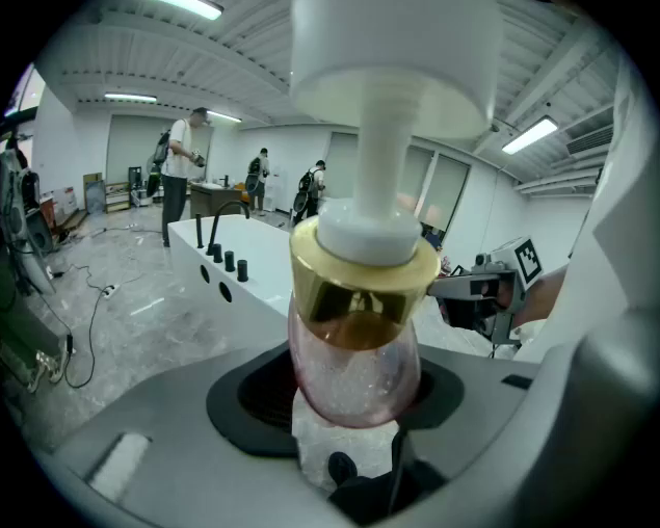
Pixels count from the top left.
(1) Distance of pixel column 294, row 181 from camera < 30 feet? Answer yes or no.
Solution: yes
(2) Distance of pixel column 225, row 207 from camera < 3 feet? Answer yes or no.
Solution: yes
(3) Distance of pixel column 421, row 149 from camera < 20 feet? Answer yes or no.
Solution: yes
